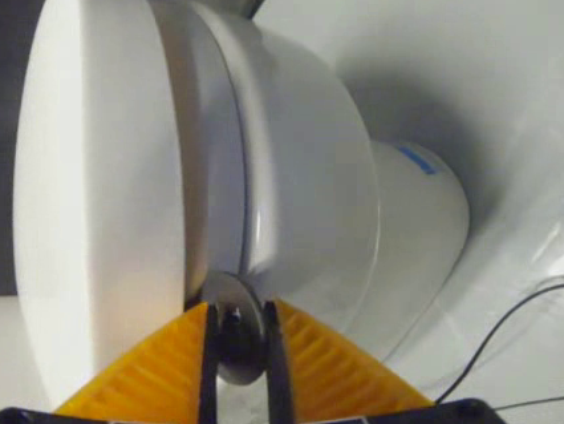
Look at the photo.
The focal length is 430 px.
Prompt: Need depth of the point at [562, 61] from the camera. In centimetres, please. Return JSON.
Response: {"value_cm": 41.5}

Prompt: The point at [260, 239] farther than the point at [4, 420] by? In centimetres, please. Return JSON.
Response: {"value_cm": 12.1}

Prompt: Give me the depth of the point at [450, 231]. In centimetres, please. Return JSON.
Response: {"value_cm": 48.9}

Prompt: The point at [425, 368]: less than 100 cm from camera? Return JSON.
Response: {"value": true}

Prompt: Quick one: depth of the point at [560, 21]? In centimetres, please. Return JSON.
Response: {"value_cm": 40.4}

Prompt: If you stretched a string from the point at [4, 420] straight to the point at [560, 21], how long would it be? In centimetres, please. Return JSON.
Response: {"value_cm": 62.3}

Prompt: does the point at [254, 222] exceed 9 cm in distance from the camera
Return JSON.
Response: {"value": true}

